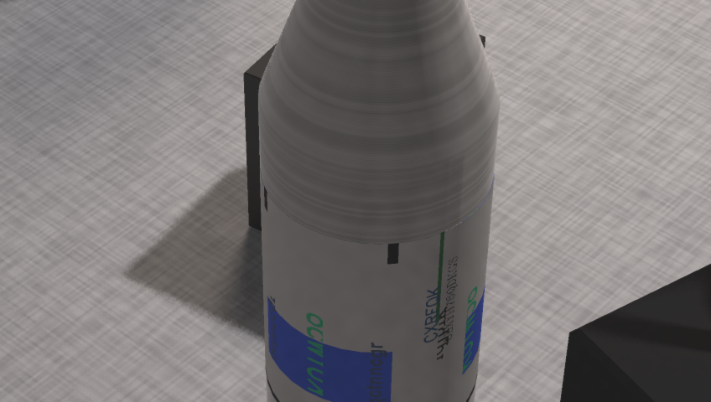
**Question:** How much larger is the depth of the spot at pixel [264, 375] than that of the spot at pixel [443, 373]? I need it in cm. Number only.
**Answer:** 8.3

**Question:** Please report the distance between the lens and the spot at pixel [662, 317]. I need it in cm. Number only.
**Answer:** 50.5

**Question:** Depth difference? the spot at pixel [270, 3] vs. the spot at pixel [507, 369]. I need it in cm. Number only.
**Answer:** 14.6

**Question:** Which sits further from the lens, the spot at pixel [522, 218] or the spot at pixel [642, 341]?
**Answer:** spot at pixel [522, 218]

